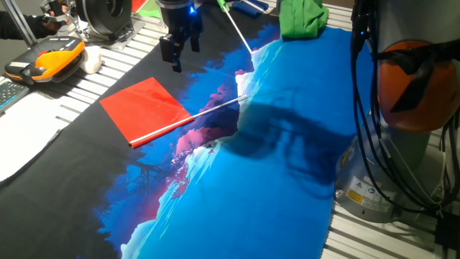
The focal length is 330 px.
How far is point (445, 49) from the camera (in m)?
0.442
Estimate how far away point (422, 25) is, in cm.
44.4
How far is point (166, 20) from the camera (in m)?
0.713
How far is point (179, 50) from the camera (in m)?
0.751
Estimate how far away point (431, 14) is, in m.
0.434
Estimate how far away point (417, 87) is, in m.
0.469
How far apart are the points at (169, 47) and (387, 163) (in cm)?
50.8
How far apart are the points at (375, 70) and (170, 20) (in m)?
0.424
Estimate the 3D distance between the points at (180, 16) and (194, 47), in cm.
14.8
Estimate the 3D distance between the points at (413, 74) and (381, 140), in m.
0.223
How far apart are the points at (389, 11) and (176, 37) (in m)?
0.436
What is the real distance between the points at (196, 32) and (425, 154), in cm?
55.9
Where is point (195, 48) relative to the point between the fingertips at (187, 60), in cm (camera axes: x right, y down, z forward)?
1.8, -3.3, 1.9
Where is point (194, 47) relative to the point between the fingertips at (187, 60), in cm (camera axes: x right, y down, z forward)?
1.6, -3.7, 1.7
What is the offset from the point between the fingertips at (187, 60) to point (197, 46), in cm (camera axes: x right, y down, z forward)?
2.4, -3.7, 1.0
